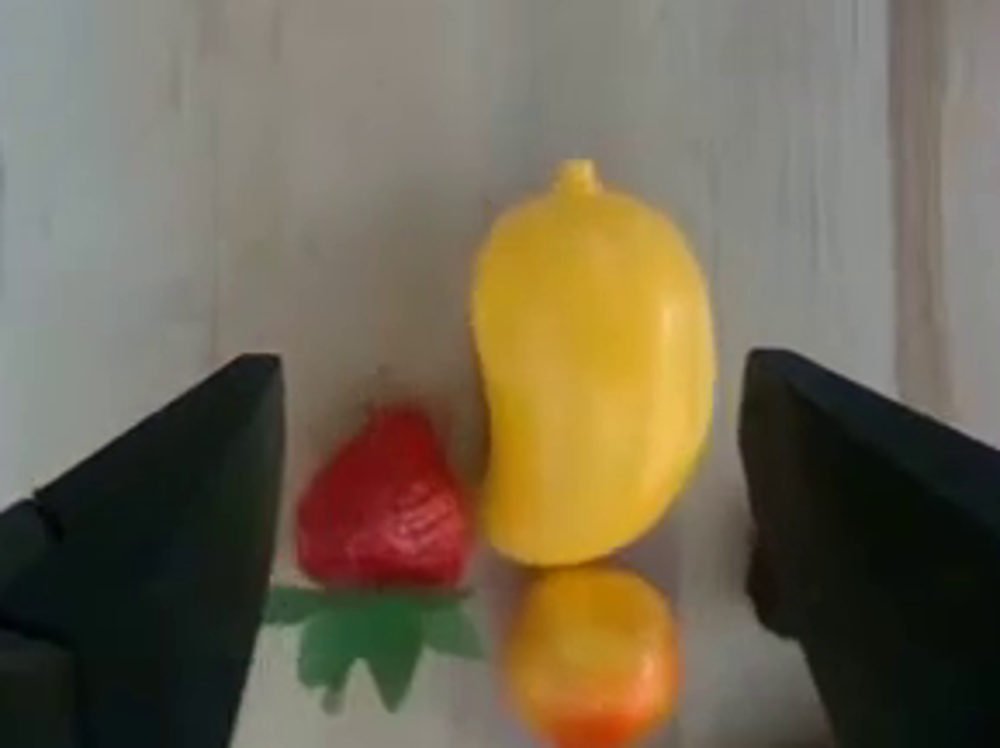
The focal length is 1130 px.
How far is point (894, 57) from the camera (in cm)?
22.0
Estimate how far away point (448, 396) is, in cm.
21.4
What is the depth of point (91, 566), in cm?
6.5
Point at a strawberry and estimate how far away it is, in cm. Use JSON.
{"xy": [385, 510], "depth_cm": 19.2}
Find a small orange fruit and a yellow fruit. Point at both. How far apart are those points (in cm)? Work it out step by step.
Small orange fruit: at (593, 652), depth ≈ 19.4 cm
Yellow fruit: at (593, 368), depth ≈ 18.4 cm
Difference across the image ≈ 5.1 cm
Depth difference = 19.4 − 18.4 = 1.0 cm
Straight-line distance = √(difference across the image² + depth difference²) = √(5.1² + 1.0²) = 5.2 cm
